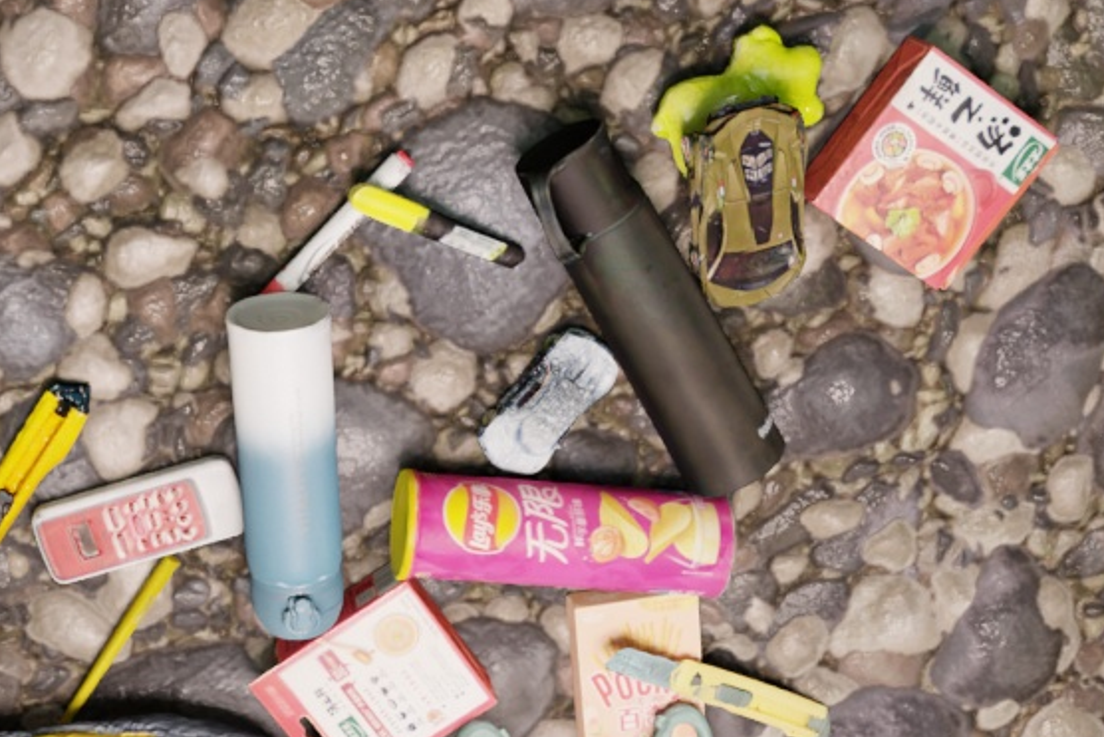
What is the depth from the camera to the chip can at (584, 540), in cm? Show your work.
Opposite edges: (390, 523), (736, 543)
True size parallel to the image plane ~ 22.2 cm
Apparent size = sqrt((736 - 390)**2 + (543 - 523)**2) = 347 px
Focal length ~ 1820 px
Distance from the camera = focal length * true size / apparent size = 1820 * 22.2 / 347 = 116.4 cm
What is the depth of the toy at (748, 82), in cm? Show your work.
Opposite edges: (652, 125), (822, 61)
True size parallel to the image plane ~ 10.9 cm
Apparent size = sqrt((822 - 652)**2 + (125 - 61)**2) = 182 px
Distance from the camera = focal length * true size / apparent size = 1820 * 10.9 / 182 = 109.0 cm
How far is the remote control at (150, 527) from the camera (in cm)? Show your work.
Opposite edges: (38, 547), (239, 490)
True size parallel to the image plane ~ 13.5 cm
Apparent size = sqrt((239 - 38)**2 + (547 - 490)**2) = 209 px
Distance from the camera = focal length * true size / apparent size = 1820 * 13.5 / 209 = 117.6 cm
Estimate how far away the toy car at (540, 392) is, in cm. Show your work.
Opposite edges: (599, 339), (493, 466)
True size parallel to the image plane ~ 10.5 cm
Apparent size = sqrt((599 - 493)**2 + (466 - 339)**2) = 165 px
Distance from the camera = focal length * true size / apparent size = 1820 * 10.5 / 165 = 115.8 cm
